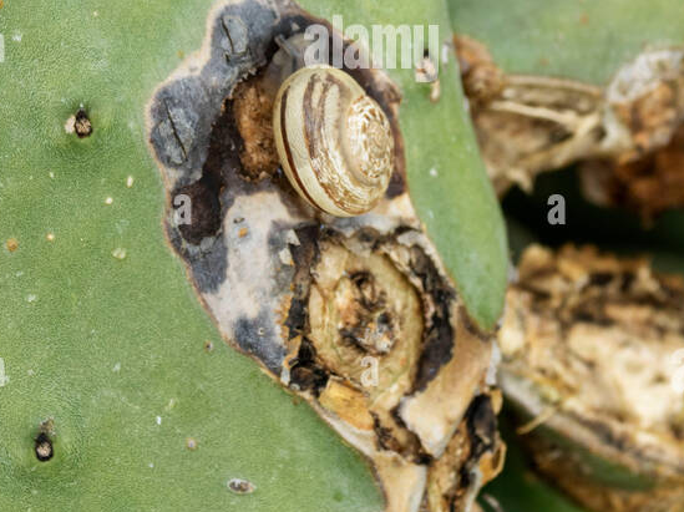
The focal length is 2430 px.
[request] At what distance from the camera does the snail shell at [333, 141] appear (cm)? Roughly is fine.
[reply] Roughly 24 centimeters.
